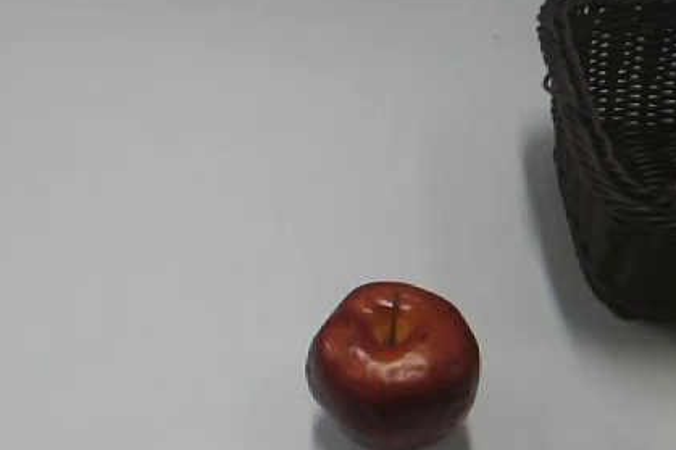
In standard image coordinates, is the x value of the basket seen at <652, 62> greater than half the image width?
Yes.
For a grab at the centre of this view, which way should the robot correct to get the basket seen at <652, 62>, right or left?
Right.
